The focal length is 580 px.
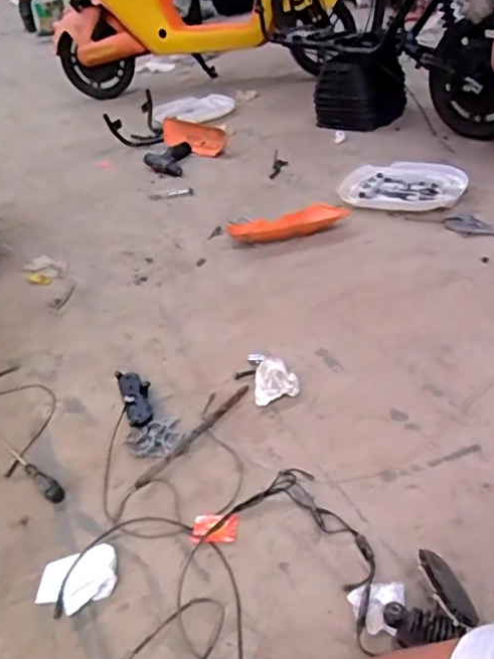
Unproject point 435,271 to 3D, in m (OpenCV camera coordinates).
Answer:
(0.452, -0.140, 1.359)

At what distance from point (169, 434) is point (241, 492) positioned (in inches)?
7.68

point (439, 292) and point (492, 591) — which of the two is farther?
point (439, 292)

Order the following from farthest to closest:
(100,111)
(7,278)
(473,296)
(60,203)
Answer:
(100,111) → (60,203) → (7,278) → (473,296)

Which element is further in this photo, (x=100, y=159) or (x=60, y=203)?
(x=100, y=159)

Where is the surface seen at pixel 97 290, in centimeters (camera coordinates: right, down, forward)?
(-38.5, -10.2, 153.0)

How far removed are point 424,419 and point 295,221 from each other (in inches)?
28.62

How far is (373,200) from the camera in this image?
5.316ft

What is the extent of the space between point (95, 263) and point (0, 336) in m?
0.337

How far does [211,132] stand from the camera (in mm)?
2135

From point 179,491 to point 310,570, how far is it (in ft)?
0.853

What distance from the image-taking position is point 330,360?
1.158 meters

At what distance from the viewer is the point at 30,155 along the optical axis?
2342mm

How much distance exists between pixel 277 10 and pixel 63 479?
1933mm

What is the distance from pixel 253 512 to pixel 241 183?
1.240 m

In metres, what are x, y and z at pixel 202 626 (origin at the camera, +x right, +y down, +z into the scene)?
(-0.058, 0.395, 0.778)

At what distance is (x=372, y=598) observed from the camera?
76.6cm

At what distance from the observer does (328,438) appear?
3.295 ft

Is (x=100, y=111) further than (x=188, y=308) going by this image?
Yes

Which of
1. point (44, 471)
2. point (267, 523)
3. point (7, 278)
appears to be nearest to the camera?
point (267, 523)

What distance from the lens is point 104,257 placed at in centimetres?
165.5

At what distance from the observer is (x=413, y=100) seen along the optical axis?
6.679ft

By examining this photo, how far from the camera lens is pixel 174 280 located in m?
1.505
